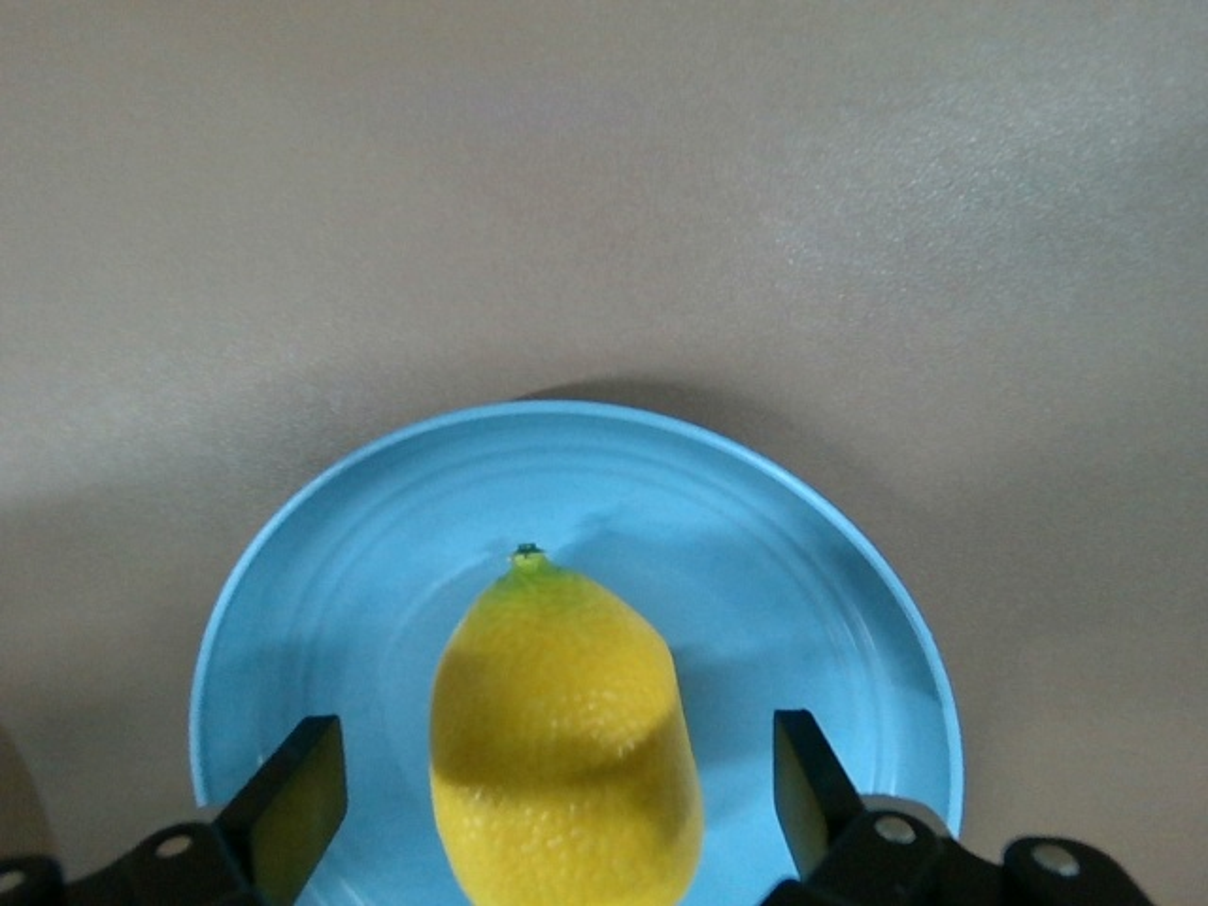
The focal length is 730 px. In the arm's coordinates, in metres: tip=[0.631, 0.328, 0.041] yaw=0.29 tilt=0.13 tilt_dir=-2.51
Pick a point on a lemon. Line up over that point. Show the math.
Lemon: at (563, 769)
Where the gripper would land: (560, 722)
Offset right in the picture ≈ 0.005 m
Offset up in the picture ≈ 0.003 m
Picture right, in the arm's axes = (cos(yaw), sin(yaw)) = (cos(0.29), sin(0.29)) = (0.958, 0.286)
Picture up, in the arm's axes = (-sin(yaw), cos(yaw)) = (-0.286, 0.958)
Move = offset right × picture right + offset up × picture up = 0.005 × (0.958, 0.286) + 0.003 × (-0.286, 0.958) = (0.004, 0.004) m
New position = tip + move = (0.631, 0.328) + (0.004, 0.004) = (0.635, 0.332) m
Distance to move = √(0.004² + 0.004²) = 0.006 m
Lined up already (within 0.02 m)? 0.006 < 0.02, so yes
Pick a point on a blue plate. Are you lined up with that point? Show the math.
Blue plate: at (778, 608)
Where the gripper would land: (560, 722)
Offset right in the picture ≈ 0.051 m
Offset up in the picture ≈ 0.016 m
Picture right, in the arm's axes = (cos(yaw), sin(yaw)) = (cos(0.29), sin(0.29)) = (0.958, 0.286)
Picture up, in the arm's axes = (-sin(yaw), cos(yaw)) = (-0.286, 0.958)
Move = offset right × picture right + offset up × picture up = 0.051 × (0.958, 0.286) + 0.016 × (-0.286, 0.958) = (0.044, 0.030) m
New position = tip + move = (0.631, 0.328) + (0.044, 0.030) = (0.675, 0.358) m
Distance to move = √(0.044² + 0.030²) = 0.053 m
Lined up (within 0.02 m)? 0.053 ≥ 0.02, so no
